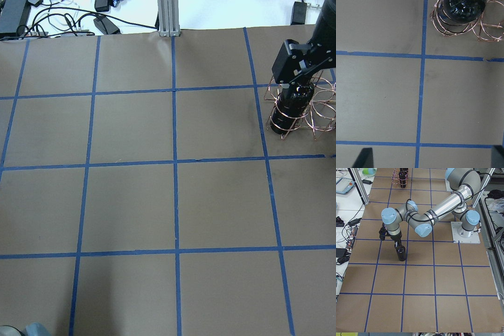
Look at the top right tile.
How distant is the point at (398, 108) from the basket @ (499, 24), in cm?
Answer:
It's about 33.4cm.
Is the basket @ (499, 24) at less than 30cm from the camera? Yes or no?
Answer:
No
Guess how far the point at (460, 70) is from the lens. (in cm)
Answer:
Roughly 49.8cm.
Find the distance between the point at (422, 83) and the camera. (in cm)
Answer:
The camera is 50.0cm from the point at (422, 83).
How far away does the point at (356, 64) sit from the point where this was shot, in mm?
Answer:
I'd say 484mm.
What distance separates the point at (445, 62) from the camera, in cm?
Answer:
Roughly 49.3cm from the viewpoint.
